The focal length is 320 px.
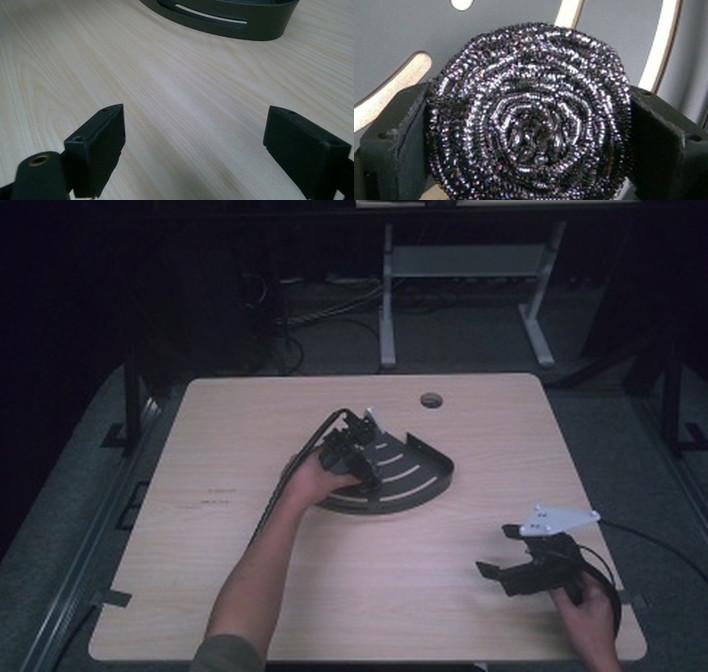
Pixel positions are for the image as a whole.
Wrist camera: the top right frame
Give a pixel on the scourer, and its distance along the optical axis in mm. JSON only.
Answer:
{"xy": [529, 129], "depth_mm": 82}

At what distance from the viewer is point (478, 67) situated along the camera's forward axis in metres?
0.081

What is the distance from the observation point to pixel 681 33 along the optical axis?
0.135 m

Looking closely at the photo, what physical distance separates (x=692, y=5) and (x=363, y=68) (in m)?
0.134

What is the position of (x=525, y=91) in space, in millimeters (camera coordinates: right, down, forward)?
(-2, -2, 82)

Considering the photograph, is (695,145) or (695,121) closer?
(695,145)

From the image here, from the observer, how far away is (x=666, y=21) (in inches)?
5.28

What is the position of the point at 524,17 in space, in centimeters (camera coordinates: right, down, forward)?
(-0.3, -3.2, 12.1)

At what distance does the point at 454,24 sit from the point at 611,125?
0.223 ft

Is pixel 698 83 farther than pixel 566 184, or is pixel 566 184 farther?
pixel 698 83

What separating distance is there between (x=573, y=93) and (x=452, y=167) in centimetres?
3.7

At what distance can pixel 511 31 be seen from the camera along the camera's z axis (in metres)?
0.083

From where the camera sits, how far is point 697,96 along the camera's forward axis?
13.6 centimetres

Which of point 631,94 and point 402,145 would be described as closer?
point 402,145

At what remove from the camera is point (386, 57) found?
0.363 feet

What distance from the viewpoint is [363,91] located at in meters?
0.109

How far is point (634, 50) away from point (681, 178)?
0.222 ft

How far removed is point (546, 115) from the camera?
82mm
